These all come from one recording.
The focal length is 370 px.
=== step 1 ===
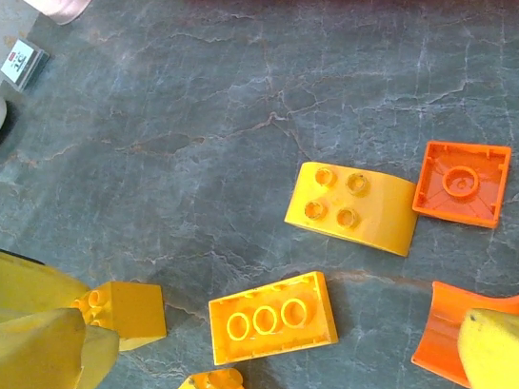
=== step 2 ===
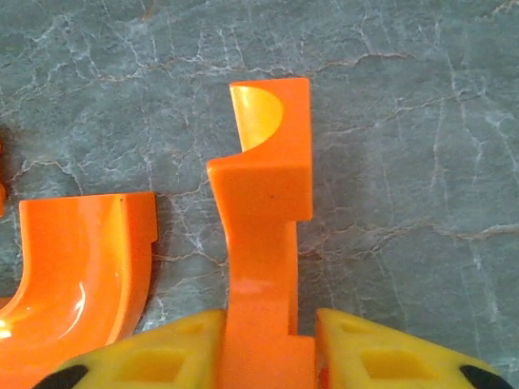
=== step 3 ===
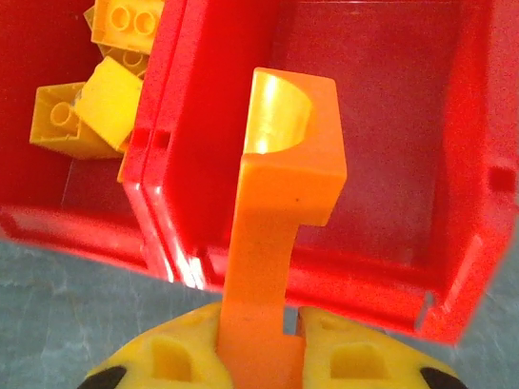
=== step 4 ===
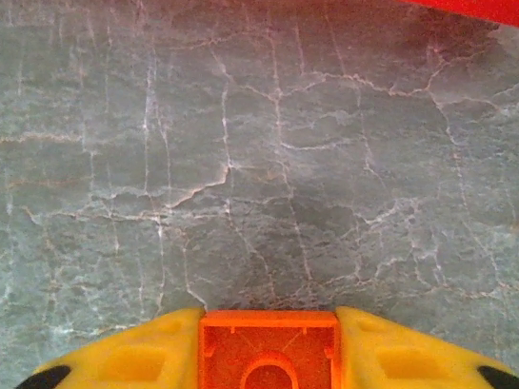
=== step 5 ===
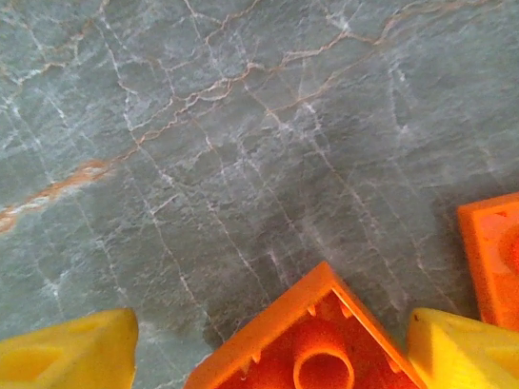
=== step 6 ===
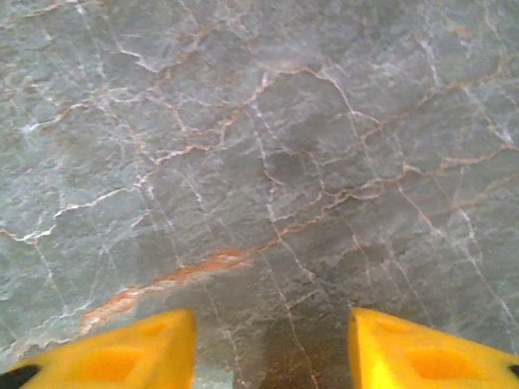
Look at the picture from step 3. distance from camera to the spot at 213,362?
6.5cm
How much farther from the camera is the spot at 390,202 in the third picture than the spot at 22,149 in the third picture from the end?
8.0cm
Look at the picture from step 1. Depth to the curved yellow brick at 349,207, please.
16.3cm
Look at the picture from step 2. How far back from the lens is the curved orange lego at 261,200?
7.3cm
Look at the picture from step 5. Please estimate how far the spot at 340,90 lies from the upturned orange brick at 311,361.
6.7cm
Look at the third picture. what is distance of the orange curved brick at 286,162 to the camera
6.7cm
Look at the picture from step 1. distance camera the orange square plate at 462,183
15.1cm
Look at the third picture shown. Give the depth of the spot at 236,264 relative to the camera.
7.5cm
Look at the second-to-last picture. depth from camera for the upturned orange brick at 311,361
8.7cm
